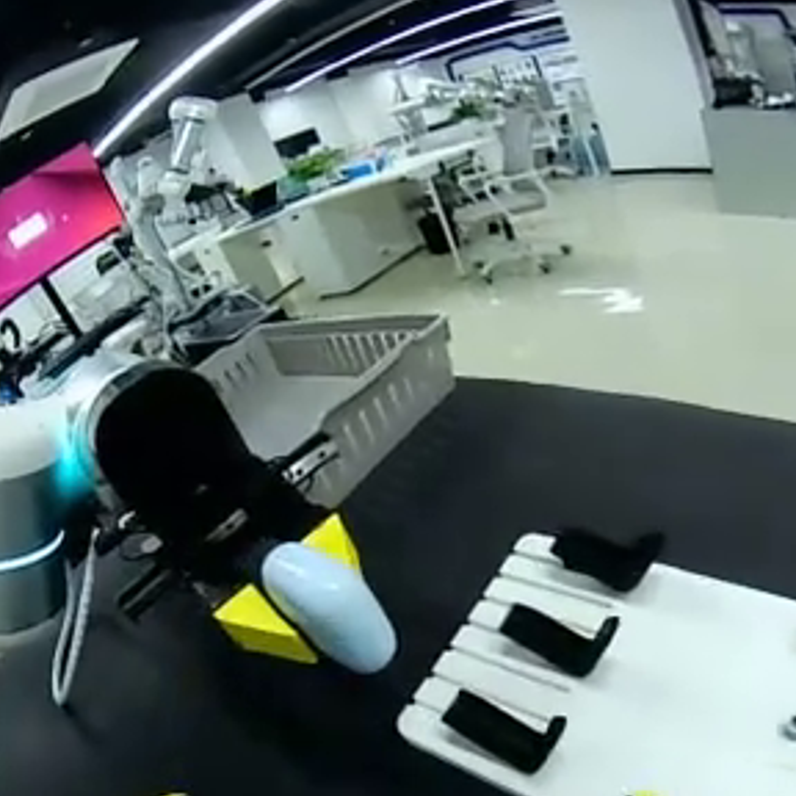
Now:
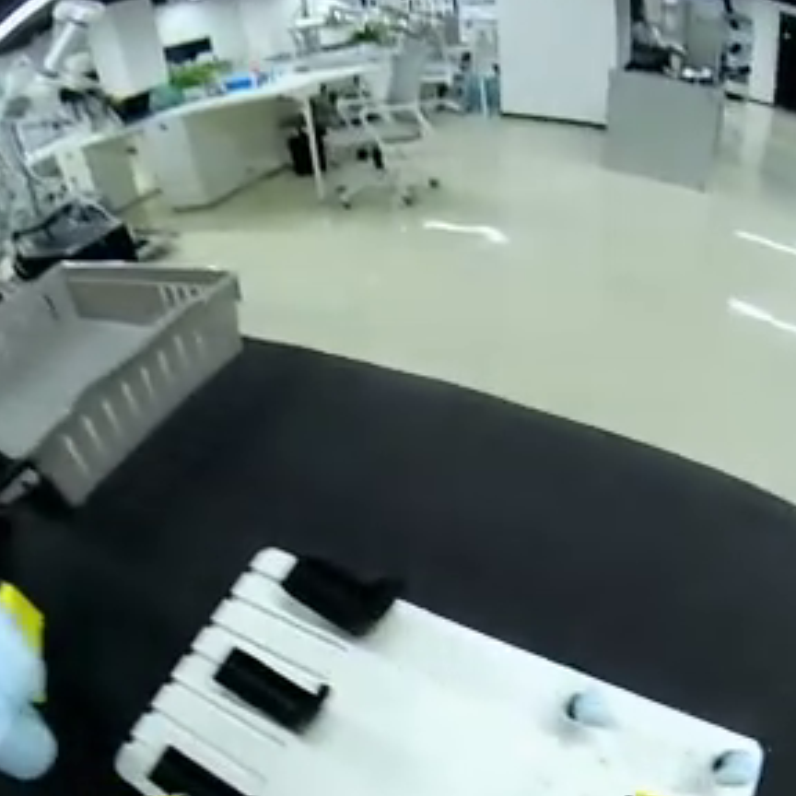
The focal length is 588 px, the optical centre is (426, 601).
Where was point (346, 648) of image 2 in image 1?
[612, 604]
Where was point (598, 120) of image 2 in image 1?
[703, 164]
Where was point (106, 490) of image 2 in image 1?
[352, 504]
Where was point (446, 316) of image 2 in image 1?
[604, 375]
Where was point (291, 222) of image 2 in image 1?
[437, 300]
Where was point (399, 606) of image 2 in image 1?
[655, 566]
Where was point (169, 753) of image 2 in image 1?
[464, 702]
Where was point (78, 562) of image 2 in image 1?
hidden
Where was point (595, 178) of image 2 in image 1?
[714, 223]
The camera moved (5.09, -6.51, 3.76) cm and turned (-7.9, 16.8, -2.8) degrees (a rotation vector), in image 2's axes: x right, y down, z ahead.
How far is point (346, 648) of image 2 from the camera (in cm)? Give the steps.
Match in image 1: (612, 604)
Lens distortion: small
With the camera's turn undone = (612, 604) rotated by (7.9, -16.8, 2.8) degrees = (436, 528)
Shift in y = 528 − 648 = -120 px
Pixels from centre = 528 − 601 = -73 px
Depth = (focal length × move down − pixels from centre × move ahead) ÷ shift = (588 × (-6.51) − (-73) × 3.76) ÷ (-120) = (-3827.88 − (-274.48)) ÷ (-120) = -3553.4 ÷ (-120) = 29.6 cm
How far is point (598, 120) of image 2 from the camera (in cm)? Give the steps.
Match in image 1: (703, 164)
Lens distortion: too large to triangulate
Estimated depth ≈ 343.4 cm
